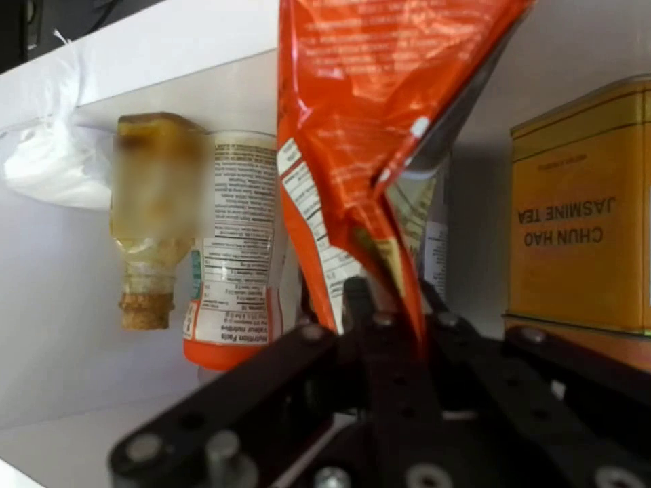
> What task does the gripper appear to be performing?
Handling a packet among food containers
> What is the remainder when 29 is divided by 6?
The remainder is 5.
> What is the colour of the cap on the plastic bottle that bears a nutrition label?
The cap is reddish-orange.
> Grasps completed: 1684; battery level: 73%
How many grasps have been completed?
A total of 1684 grasps have been completed.
> Looking at this photo, what's the depth of the point at 225,129?
29.3 cm, roughly.
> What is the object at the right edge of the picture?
It is a tin of jasmine tea.
> Please verify whether the lens is less than 7 cm from the packet at 359,122.
no
